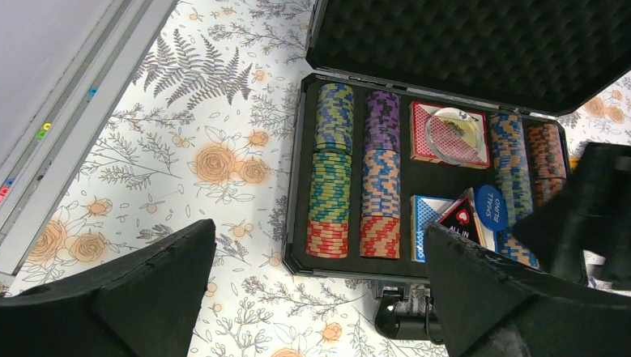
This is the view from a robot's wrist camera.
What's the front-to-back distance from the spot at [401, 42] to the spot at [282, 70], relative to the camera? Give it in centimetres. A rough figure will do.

Approx. 7 cm

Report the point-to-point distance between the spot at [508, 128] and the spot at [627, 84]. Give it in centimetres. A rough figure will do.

Approx. 34 cm

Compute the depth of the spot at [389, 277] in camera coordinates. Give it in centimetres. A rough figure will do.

Approx. 32 cm

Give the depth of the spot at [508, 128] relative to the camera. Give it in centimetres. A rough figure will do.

Approx. 39 cm

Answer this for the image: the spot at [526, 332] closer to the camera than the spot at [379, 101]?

Yes

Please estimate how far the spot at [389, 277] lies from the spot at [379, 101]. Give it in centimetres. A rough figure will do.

Approx. 18 cm

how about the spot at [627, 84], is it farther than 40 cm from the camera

Yes

